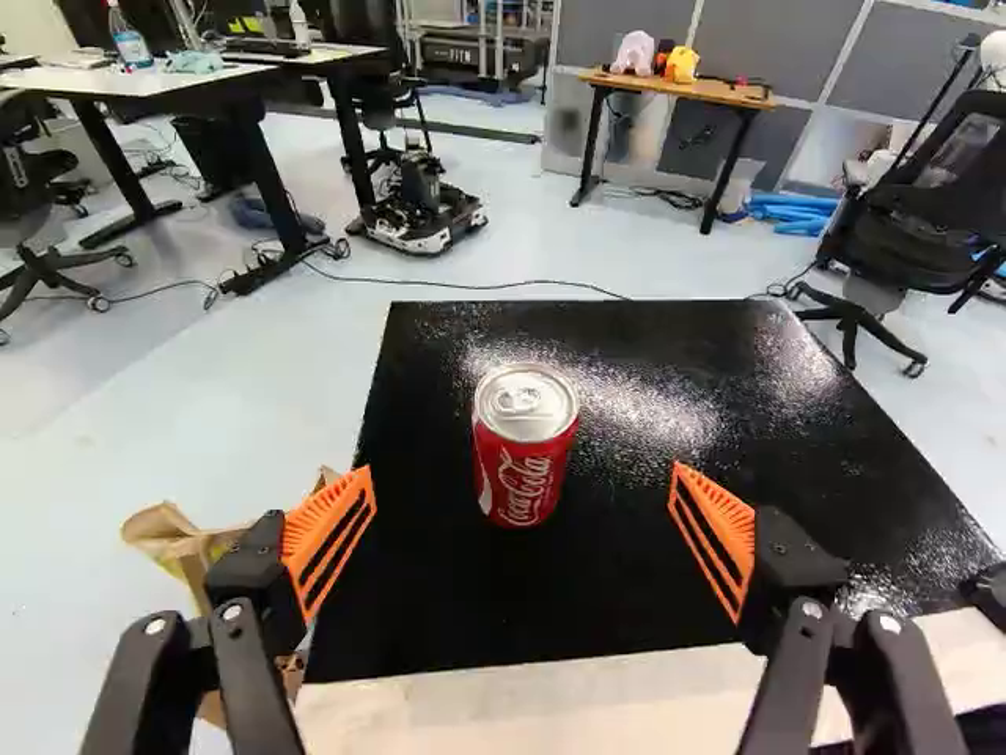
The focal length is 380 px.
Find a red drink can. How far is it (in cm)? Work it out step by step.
Position in the image: (525, 416)
Opposite edges: (475, 445), (571, 445)
Apparent size = 571 - 475 = 96 px
Actual size ≈ 5.3 cm
Distance from the camera = focal length · actual size / apparent size = 380 · 5.3 / 96 = 21.0 cm
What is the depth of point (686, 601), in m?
0.230
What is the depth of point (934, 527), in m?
0.269
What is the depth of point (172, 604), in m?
0.884
